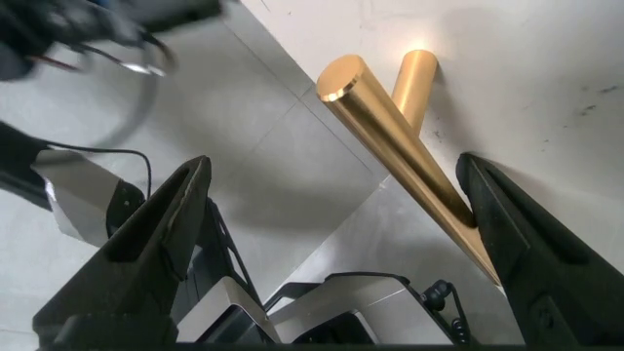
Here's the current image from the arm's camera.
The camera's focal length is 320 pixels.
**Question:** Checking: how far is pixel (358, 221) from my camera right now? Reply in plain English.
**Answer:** Roughly 0.95 m.

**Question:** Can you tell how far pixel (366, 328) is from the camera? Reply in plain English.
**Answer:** It's roughly 0.65 m from the lens.

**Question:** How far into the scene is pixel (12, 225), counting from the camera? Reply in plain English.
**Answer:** Pixel (12, 225) sits about 0.62 m away.

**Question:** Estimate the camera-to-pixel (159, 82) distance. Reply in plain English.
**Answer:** Looks like 0.58 m.

